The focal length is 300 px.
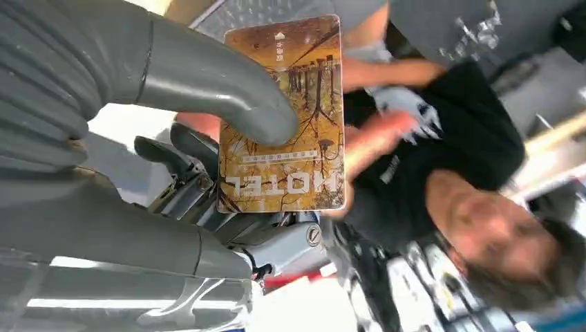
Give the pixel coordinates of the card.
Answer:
(283, 148)

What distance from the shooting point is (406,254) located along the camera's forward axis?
1.774 meters
